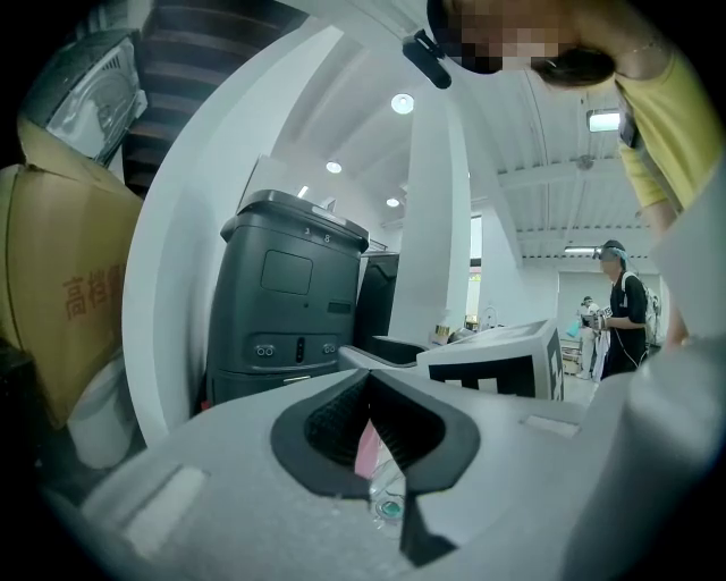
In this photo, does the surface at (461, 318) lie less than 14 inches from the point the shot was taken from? no
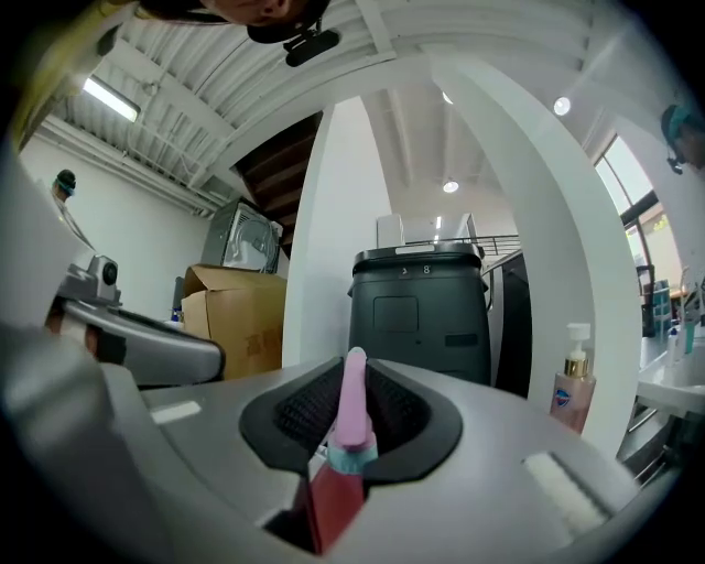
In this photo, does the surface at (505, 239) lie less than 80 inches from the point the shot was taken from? no
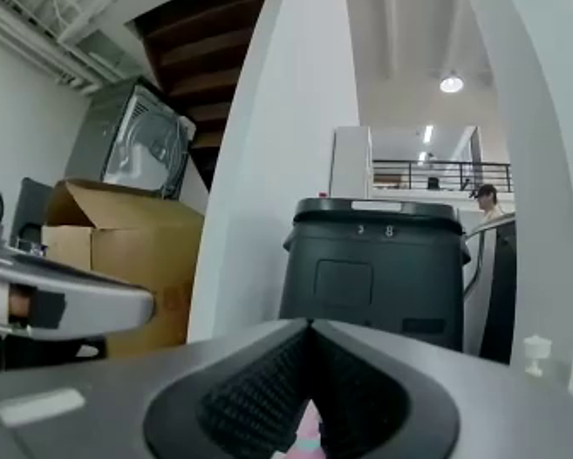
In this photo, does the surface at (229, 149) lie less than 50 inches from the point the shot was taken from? yes
